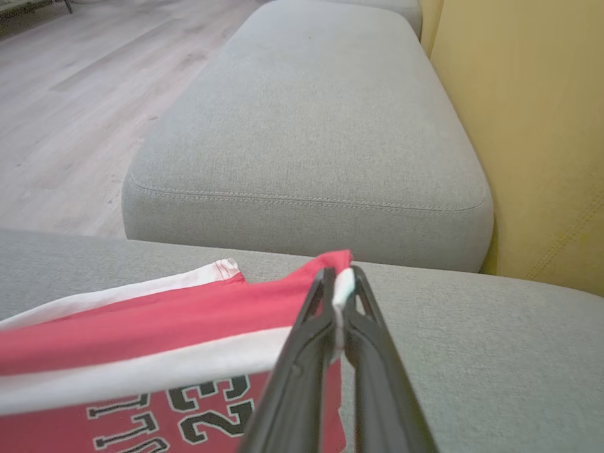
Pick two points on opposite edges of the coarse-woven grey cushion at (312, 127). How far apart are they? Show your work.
True size ~ 50.7 cm
Edges: (166, 114), (469, 143)
Size in the image = sqrt((469 - 166)**2 + (143 - 114)**2) = 304 px
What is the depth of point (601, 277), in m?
0.38
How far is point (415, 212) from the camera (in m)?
0.42
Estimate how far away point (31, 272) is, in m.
0.27
